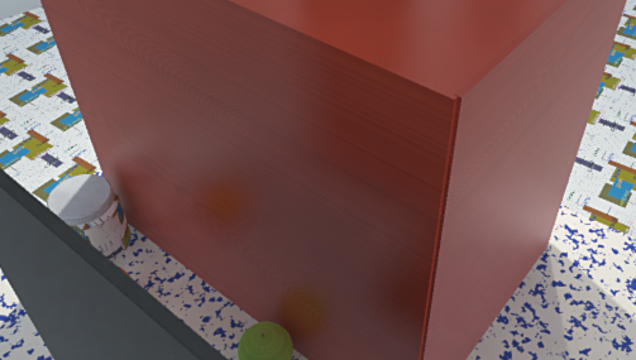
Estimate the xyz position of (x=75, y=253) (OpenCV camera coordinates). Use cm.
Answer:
(-11.9, 3.6, 32.2)

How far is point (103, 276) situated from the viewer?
30.9 centimetres

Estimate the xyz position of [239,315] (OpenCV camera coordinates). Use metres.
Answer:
(-0.093, 0.162, 0.779)

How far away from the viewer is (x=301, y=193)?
1.758 ft

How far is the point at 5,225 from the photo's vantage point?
1.342 feet

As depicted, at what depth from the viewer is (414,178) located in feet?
1.397

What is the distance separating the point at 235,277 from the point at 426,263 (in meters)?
0.322

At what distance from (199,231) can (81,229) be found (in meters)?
0.156

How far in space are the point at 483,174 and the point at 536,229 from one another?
29.6cm

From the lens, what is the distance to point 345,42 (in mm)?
407

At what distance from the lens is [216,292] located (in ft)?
2.637

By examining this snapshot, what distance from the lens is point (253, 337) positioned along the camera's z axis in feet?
2.276

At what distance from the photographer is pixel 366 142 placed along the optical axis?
43.8cm
